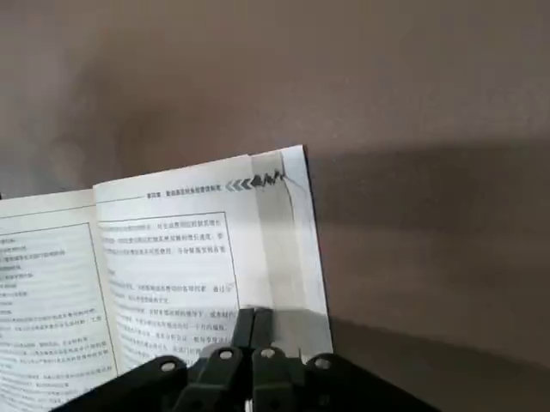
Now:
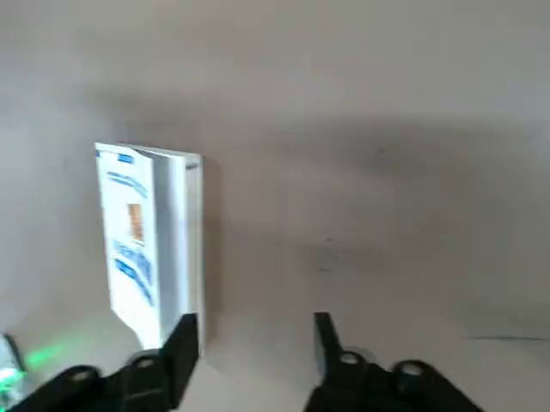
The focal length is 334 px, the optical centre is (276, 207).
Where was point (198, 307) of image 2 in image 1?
out of view
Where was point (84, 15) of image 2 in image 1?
out of view
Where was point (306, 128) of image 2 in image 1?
out of view
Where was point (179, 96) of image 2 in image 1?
[248, 28]
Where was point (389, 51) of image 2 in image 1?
out of view
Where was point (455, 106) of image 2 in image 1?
out of view
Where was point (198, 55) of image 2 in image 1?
out of view
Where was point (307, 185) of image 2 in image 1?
out of view
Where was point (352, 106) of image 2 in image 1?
out of view
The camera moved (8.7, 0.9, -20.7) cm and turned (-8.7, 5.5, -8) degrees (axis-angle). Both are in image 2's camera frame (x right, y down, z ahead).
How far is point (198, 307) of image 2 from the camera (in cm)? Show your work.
Same point in image 1: out of view, so can't triangulate
Estimated depth ≈ 37.9 cm
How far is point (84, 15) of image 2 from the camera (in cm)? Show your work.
Same point in image 1: out of view, so can't triangulate
Estimated depth ≈ 41.3 cm
